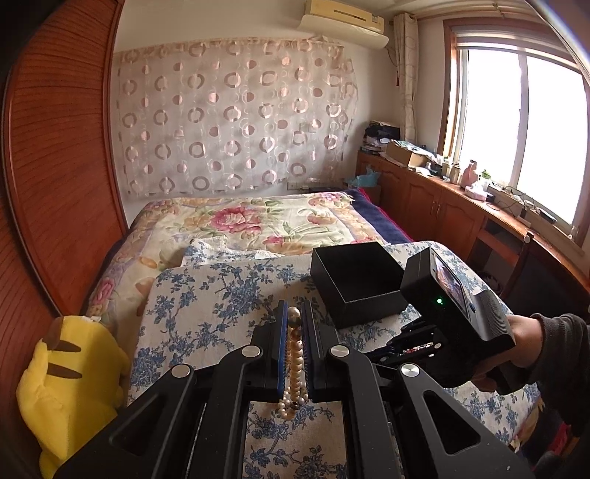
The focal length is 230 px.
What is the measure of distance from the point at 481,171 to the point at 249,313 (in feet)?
6.073

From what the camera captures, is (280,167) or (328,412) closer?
(328,412)

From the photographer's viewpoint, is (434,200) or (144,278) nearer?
(144,278)

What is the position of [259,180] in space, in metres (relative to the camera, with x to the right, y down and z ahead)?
(-0.342, -0.676, 2.086)

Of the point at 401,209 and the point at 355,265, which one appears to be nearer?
the point at 355,265

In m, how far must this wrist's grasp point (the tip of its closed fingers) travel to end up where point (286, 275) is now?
0.269

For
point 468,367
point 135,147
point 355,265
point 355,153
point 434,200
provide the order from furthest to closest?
point 355,153, point 135,147, point 434,200, point 355,265, point 468,367

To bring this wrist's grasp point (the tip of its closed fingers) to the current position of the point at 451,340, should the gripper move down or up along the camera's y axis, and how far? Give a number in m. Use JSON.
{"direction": "down", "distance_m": 0.037}

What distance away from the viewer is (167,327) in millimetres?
282

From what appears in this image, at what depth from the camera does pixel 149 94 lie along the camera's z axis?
51.10 inches

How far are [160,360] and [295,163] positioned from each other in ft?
6.928

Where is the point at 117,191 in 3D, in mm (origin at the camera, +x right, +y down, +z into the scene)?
(-962, -325, 922)

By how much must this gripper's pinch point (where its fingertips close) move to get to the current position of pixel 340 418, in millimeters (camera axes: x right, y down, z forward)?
(50, 149, 66)

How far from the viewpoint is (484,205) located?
105.8cm

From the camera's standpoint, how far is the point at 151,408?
0.044 metres

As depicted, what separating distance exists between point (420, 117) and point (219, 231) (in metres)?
2.116

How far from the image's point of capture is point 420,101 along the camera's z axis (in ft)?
5.316

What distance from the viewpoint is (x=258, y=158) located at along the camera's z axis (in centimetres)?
197.4

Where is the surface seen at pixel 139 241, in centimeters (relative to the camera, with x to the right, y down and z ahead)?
(-71.0, -4.3, 86.3)

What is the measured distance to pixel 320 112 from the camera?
184.8 cm

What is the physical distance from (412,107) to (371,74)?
55.0 cm

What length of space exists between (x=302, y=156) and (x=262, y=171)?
1.343ft

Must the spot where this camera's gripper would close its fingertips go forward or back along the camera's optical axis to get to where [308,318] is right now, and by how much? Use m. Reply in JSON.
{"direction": "back", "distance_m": 0.030}

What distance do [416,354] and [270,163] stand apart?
6.875 ft

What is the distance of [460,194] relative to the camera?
1179mm

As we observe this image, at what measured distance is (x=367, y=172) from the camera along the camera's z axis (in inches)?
81.09

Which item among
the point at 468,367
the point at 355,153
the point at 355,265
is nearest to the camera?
the point at 468,367
